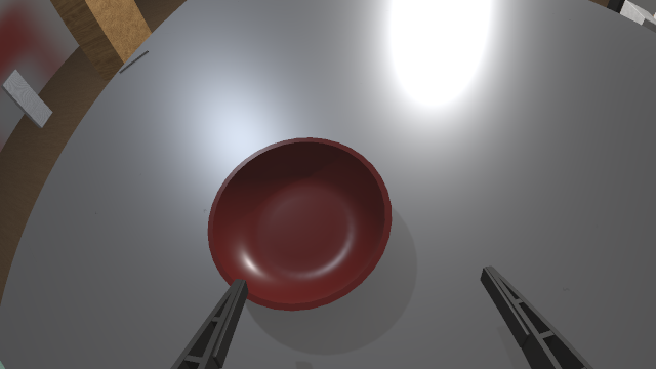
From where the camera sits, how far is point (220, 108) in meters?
0.21

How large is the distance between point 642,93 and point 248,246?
40.5 centimetres

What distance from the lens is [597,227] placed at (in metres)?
0.12

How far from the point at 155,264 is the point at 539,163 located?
0.25 meters

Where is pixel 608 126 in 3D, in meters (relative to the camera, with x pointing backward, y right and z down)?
(-0.156, 0.231, -0.048)

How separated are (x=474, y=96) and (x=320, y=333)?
181mm

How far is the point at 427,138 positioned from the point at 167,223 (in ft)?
0.56

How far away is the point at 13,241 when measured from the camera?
1210 millimetres

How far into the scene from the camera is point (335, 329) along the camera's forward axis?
0.400 ft

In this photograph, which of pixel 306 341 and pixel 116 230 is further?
pixel 116 230

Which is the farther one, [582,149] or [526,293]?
[582,149]

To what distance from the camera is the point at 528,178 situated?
0.15 meters

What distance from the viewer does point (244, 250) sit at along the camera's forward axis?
0.14 meters

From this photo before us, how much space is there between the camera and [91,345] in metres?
0.12

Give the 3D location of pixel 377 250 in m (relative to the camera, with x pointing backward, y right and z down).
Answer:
(-0.119, 0.021, 0.028)

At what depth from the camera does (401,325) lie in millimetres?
119

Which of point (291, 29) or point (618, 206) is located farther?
point (291, 29)

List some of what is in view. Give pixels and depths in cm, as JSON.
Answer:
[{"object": "bowl", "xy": [300, 223], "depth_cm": 14.7}]
